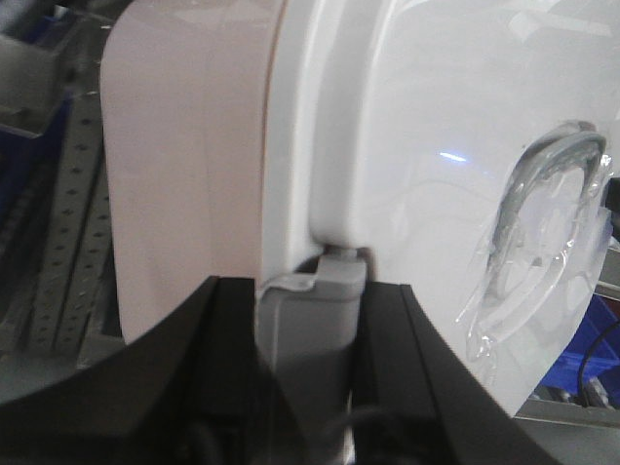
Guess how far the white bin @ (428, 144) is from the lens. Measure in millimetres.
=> Estimated at 130 millimetres.
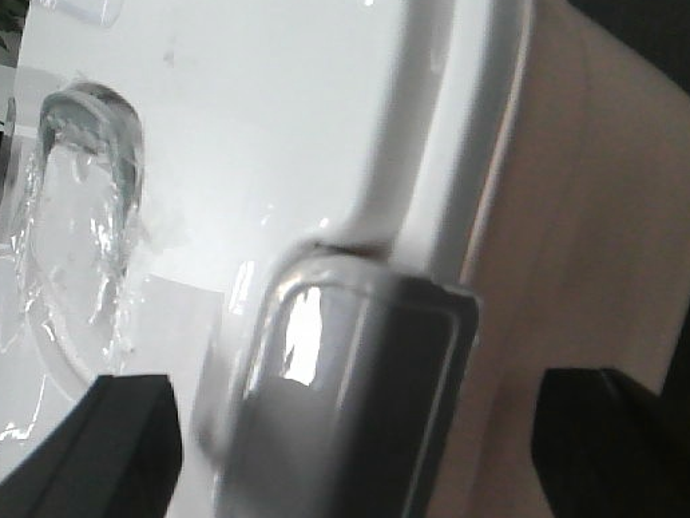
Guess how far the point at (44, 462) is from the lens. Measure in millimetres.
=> Estimated at 81 millimetres.
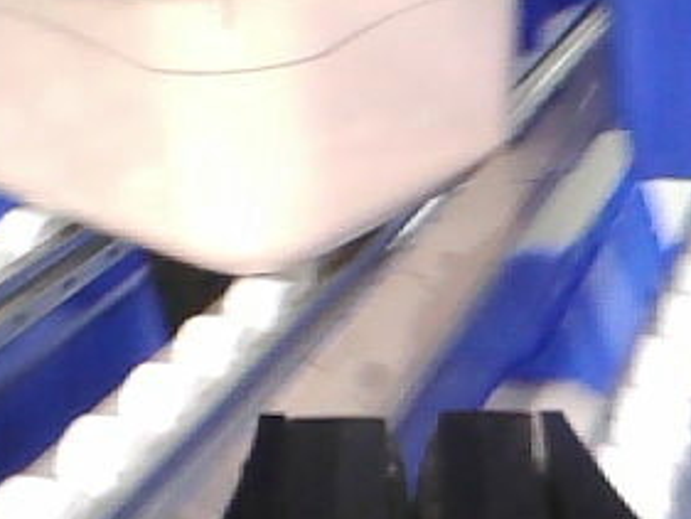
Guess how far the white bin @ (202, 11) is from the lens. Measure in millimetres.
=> Estimated at 425 millimetres.
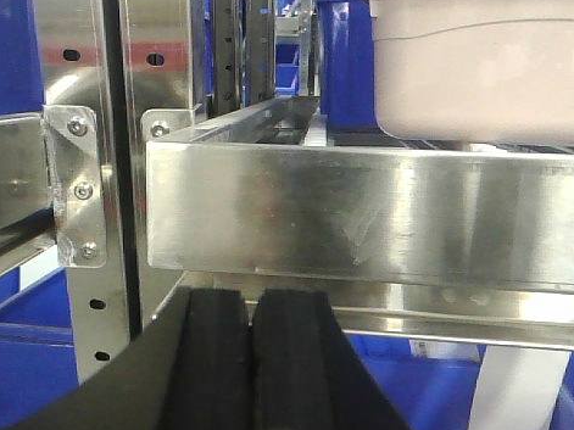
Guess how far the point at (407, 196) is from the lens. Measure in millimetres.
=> Estimated at 303 millimetres.
